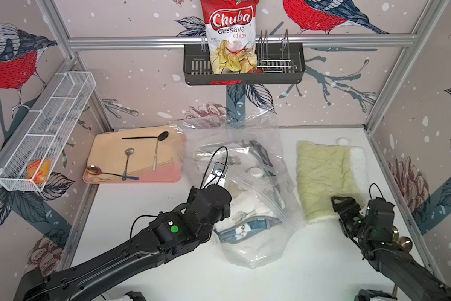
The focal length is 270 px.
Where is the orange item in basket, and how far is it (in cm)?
(43, 172), 67.9 cm
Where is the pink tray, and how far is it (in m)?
(157, 156), 1.130 m
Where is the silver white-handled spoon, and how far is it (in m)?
(162, 136), 1.194 m
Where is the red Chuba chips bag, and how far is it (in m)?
(230, 19), 0.831 m
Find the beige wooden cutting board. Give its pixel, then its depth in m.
(125, 152), 1.150 m
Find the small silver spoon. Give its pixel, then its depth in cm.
(129, 151), 115.4 cm
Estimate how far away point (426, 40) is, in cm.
92.6
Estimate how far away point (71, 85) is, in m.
0.939
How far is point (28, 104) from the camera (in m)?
0.791
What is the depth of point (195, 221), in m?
0.546
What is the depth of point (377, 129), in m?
1.246
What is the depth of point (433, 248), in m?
0.913
